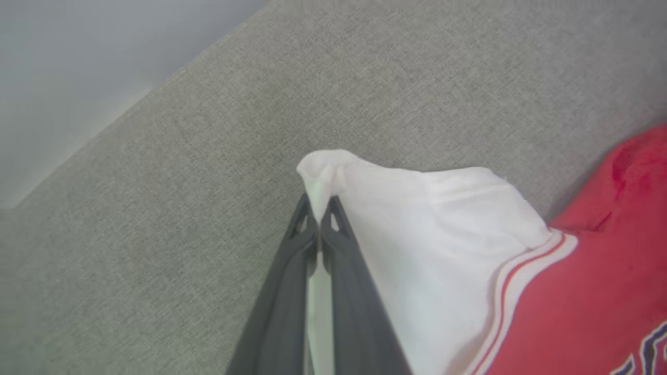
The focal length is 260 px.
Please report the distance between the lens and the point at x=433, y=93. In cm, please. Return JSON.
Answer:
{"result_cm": 15.5}
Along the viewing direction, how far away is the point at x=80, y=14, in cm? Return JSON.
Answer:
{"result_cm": 19.9}
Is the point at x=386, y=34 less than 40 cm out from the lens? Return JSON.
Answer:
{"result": true}
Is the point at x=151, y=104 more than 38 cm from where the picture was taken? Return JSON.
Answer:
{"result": false}
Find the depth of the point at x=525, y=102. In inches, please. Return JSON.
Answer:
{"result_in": 6.1}
